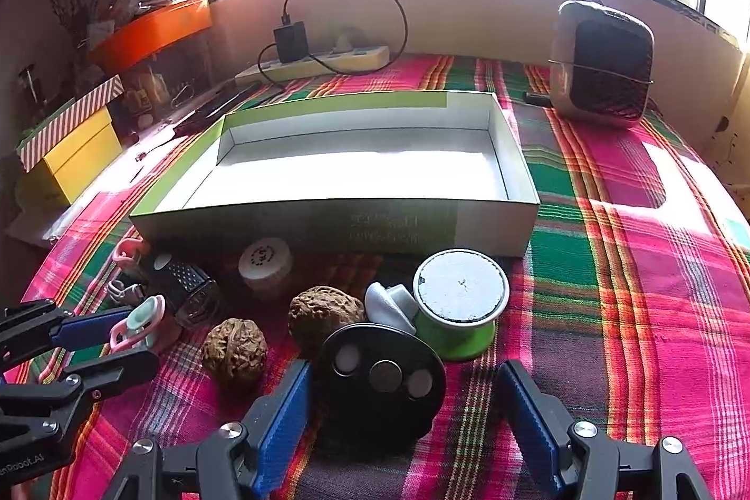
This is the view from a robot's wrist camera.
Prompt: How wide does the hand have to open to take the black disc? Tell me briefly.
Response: Something like 4.6 cm.

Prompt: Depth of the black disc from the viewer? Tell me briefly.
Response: Roughly 10.6 cm.

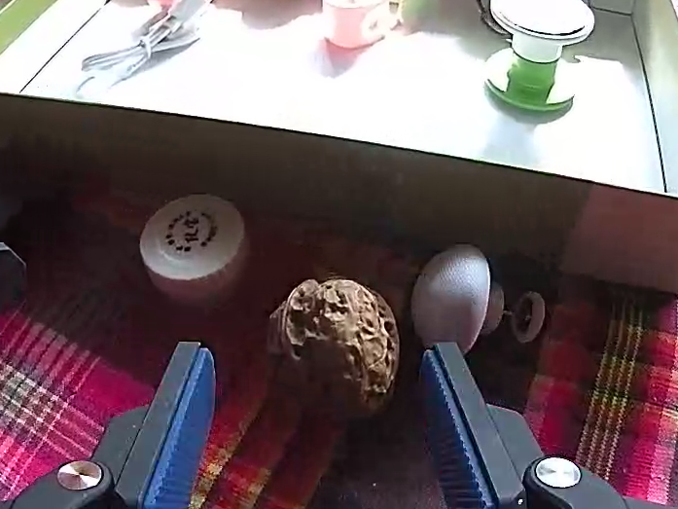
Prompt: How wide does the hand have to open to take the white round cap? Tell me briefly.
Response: Something like 2.7 cm.

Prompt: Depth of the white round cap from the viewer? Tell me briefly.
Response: Roughly 14.3 cm.

